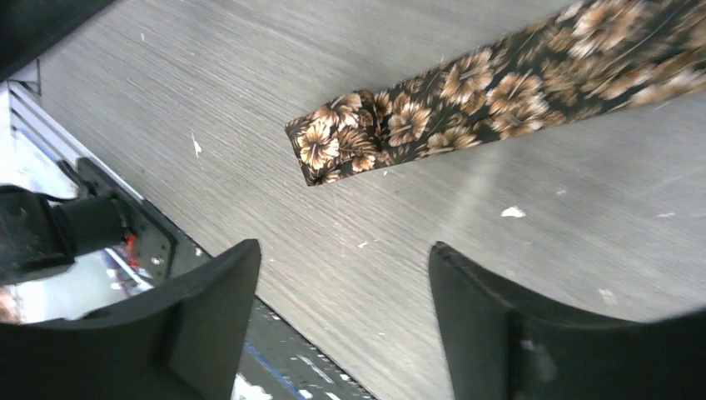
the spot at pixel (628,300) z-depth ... 18.5 centimeters
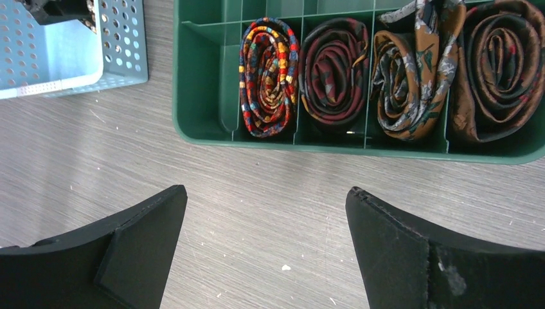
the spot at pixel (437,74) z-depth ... 20.6 centimeters
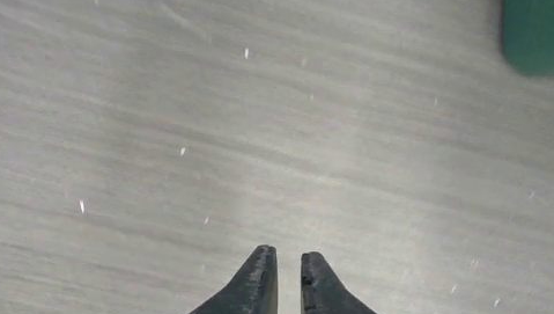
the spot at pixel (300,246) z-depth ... 32.2 centimeters
